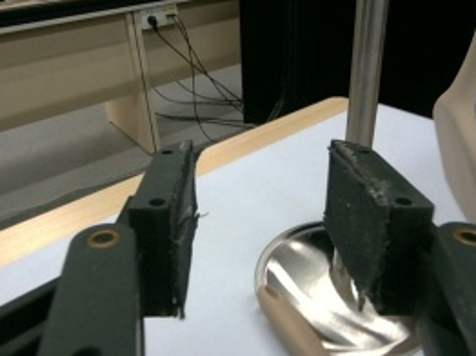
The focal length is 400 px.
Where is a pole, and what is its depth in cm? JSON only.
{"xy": [371, 26], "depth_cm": 21.7}
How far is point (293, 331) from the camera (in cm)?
26.3
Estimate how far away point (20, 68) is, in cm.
139.1
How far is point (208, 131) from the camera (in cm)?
199.9
